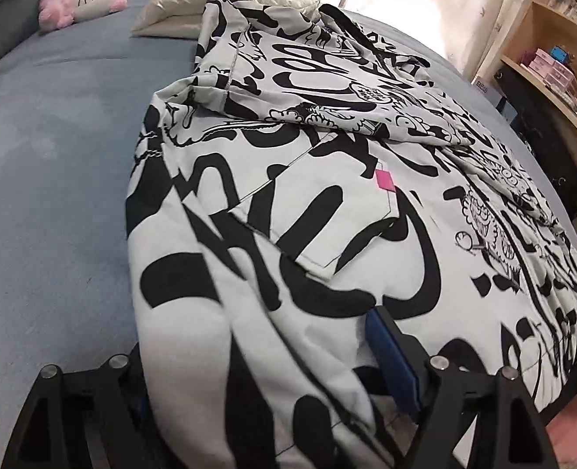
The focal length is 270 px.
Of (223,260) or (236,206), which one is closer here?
(223,260)

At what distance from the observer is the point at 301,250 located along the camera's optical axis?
5.49 inches

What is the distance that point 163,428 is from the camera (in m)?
0.061

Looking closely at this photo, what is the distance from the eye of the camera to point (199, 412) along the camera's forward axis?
67 mm

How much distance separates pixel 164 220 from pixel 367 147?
184 millimetres

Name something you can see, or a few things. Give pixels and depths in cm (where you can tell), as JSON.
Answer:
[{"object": "blue-grey bed", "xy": [26, 201]}, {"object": "small pink tag", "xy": [384, 178]}, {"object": "jacket", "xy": [332, 227], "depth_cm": 15.2}]

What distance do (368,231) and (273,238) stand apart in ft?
0.190

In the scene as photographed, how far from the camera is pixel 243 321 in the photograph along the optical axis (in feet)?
0.311

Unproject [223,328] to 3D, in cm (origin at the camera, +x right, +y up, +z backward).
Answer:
(-2.2, -3.2, -8.5)

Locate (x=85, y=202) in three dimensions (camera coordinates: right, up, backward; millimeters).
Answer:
(-145, 23, -151)

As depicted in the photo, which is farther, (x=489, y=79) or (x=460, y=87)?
(x=489, y=79)

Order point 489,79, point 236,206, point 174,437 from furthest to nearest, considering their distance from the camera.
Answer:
point 489,79 → point 236,206 → point 174,437

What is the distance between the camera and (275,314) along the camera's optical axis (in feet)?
0.369

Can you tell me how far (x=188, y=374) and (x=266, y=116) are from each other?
0.201 metres

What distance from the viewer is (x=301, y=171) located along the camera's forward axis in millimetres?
180

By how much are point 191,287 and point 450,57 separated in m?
1.924

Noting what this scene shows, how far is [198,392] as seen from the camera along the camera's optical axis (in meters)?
0.070

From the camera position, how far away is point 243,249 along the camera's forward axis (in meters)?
0.132
